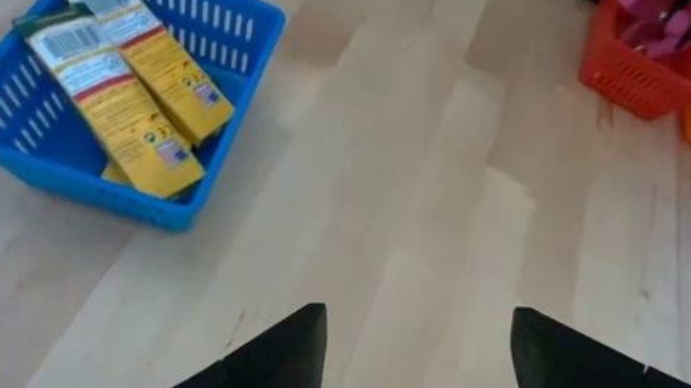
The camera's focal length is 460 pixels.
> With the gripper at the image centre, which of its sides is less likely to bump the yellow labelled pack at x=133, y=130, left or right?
Right
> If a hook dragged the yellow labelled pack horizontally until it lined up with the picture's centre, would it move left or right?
Right
